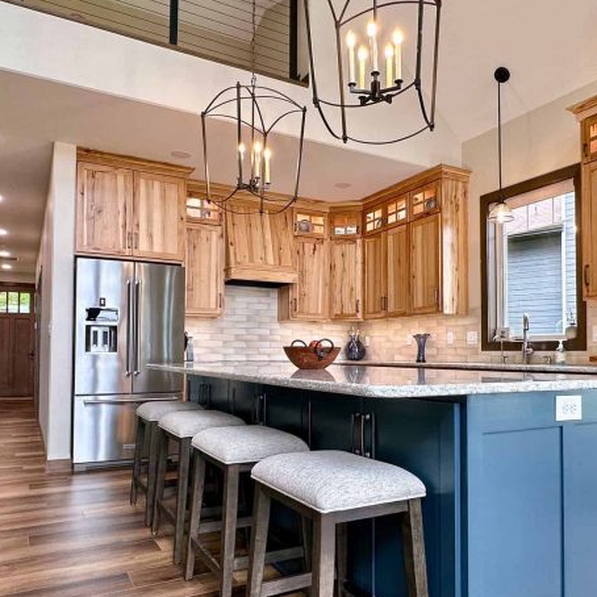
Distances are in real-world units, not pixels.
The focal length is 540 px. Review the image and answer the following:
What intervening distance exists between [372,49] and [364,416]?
1379mm

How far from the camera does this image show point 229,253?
5.73 meters

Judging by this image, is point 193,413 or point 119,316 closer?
point 193,413

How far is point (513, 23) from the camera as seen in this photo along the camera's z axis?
14.1ft

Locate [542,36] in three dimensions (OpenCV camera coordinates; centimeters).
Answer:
(187, -201, 422)

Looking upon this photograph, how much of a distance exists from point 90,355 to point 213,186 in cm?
221

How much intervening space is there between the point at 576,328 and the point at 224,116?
311cm

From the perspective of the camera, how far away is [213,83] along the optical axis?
422 cm

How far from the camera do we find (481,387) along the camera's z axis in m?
1.44

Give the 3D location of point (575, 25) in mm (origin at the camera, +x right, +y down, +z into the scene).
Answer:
(2033, -1995, 4033)

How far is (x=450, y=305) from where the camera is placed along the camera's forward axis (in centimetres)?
512

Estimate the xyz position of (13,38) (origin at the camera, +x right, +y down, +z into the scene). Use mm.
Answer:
(-1782, -1621, 3568)

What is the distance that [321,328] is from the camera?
21.1 feet

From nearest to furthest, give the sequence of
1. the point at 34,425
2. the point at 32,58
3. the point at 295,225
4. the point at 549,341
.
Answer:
1. the point at 32,58
2. the point at 549,341
3. the point at 295,225
4. the point at 34,425

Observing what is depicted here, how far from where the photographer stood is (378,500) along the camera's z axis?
55.6 inches

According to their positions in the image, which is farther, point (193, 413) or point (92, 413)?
point (92, 413)

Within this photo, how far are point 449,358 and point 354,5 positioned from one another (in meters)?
3.33

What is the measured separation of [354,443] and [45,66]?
3.19 metres

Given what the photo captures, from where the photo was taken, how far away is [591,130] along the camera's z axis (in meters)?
3.90

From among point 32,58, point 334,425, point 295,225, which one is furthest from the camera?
point 295,225

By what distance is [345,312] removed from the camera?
20.4ft

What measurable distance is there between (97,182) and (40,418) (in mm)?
3694

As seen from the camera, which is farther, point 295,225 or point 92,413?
point 295,225
